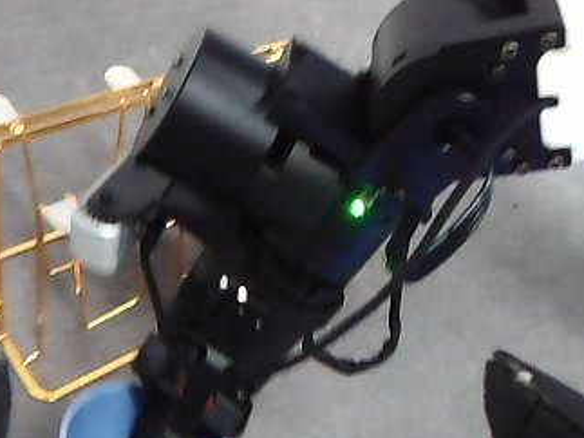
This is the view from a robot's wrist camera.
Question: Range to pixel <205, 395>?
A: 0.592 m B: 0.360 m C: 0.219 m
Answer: B

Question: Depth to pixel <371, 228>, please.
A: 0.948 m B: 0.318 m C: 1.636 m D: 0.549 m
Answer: B

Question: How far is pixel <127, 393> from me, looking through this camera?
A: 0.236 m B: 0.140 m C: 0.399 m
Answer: C

